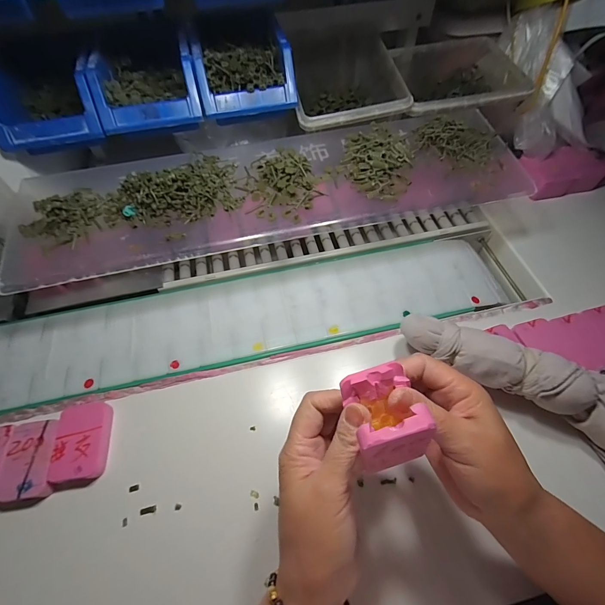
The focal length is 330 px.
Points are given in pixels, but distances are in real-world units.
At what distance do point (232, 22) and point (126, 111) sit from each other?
21.4cm

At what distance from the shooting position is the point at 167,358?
0.38 metres

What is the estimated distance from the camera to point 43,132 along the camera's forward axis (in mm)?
405

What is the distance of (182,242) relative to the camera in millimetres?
357

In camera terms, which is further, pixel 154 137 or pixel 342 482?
pixel 154 137

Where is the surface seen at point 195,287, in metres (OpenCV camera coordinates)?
(-0.144, -0.020, 0.438)

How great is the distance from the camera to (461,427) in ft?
0.70

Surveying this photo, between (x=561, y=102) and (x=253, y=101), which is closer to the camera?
(x=253, y=101)

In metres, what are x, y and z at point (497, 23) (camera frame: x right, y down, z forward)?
(0.314, -0.449, 0.524)

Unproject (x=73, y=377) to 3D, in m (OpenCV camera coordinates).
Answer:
(-0.263, 0.087, 0.374)

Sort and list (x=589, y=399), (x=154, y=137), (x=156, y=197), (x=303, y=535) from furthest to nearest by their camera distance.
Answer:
(x=154, y=137) > (x=156, y=197) > (x=589, y=399) > (x=303, y=535)

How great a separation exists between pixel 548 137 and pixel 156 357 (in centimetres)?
64.2

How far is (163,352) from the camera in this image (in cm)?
38.8

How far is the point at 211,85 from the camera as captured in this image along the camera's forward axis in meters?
0.43

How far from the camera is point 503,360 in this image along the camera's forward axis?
31.3 centimetres

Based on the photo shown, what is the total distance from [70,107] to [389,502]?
2.103 feet

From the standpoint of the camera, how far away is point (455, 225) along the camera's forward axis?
0.50 meters

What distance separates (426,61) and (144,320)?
0.61m

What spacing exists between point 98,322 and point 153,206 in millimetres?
165

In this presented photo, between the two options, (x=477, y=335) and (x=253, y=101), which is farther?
(x=253, y=101)

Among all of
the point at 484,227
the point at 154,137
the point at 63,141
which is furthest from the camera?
the point at 154,137

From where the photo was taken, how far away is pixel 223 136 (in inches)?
19.43

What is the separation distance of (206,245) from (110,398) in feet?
0.67
